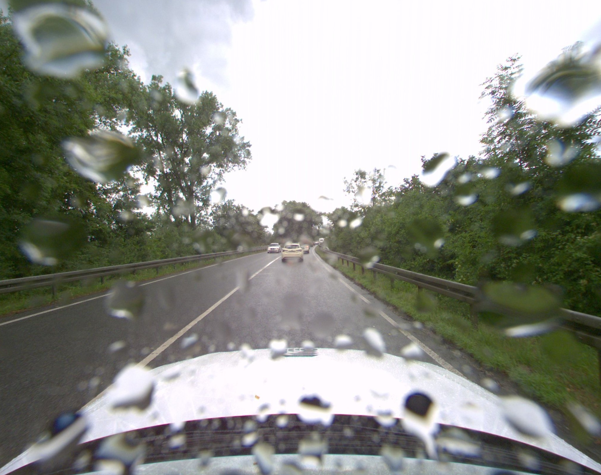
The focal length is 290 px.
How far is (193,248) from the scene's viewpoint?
22.0m

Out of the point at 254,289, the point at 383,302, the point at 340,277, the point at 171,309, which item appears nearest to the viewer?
the point at 171,309

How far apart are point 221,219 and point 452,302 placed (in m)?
44.9

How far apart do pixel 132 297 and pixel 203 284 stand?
2.54m

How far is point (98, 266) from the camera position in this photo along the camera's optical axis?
11902mm

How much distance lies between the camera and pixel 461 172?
13604mm

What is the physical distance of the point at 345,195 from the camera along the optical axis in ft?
126

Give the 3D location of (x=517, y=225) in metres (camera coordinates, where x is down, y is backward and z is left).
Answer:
(-0.27, -6.53, -4.78)

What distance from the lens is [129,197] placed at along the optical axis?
58.9 feet

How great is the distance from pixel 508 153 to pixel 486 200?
107cm

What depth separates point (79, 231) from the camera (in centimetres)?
1286

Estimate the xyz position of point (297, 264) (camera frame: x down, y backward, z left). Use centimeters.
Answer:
(186, -2013, 25)

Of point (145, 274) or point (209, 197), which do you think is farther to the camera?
point (209, 197)

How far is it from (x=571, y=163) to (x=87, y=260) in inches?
606

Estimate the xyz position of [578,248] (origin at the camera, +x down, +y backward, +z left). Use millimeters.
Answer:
(162, -4461, -4150)

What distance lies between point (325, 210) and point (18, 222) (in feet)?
158

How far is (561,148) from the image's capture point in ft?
16.0

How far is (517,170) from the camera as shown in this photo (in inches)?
251

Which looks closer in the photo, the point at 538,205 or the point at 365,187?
the point at 538,205

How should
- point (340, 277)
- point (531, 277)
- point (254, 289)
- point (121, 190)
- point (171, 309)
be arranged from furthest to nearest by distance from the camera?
point (121, 190) > point (340, 277) > point (254, 289) > point (171, 309) > point (531, 277)

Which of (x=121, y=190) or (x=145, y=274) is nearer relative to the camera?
(x=145, y=274)

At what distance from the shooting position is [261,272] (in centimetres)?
1472

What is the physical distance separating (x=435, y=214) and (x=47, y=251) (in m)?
15.3
